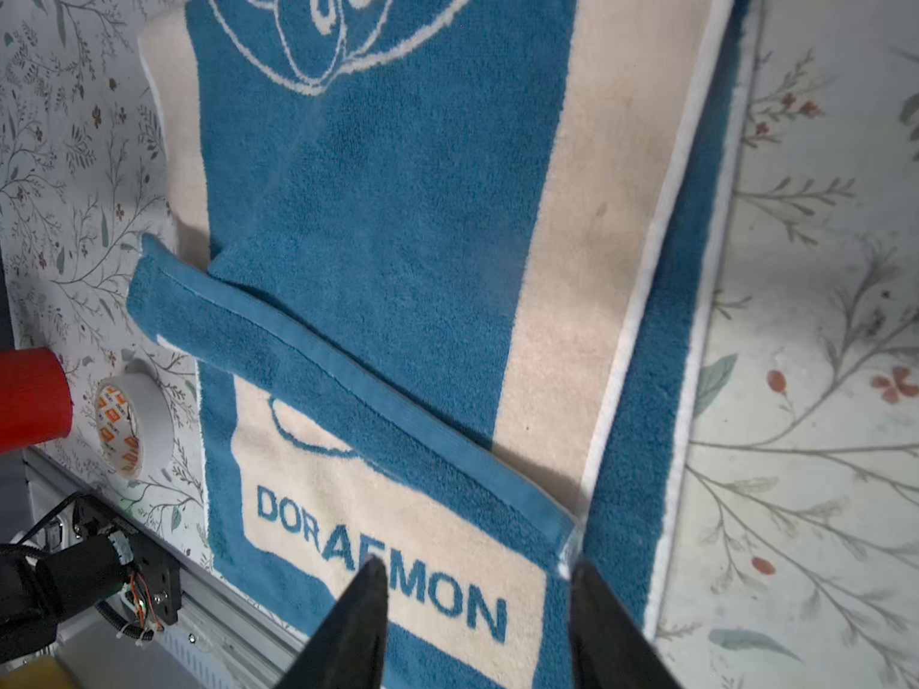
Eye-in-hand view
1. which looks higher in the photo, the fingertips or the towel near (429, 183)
The towel near (429, 183) is higher in the photo.
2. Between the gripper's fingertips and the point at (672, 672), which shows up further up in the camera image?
In the camera image, the gripper's fingertips appear further up.
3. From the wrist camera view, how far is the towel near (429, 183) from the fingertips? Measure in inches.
It measures 6.5 inches.
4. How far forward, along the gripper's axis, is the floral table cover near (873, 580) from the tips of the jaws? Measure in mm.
33 millimeters in the pointing direction.
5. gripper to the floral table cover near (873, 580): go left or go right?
right
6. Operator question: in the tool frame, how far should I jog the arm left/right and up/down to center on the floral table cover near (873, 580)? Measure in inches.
The gripper should go 5.7 inches right and 1.9 inches down.
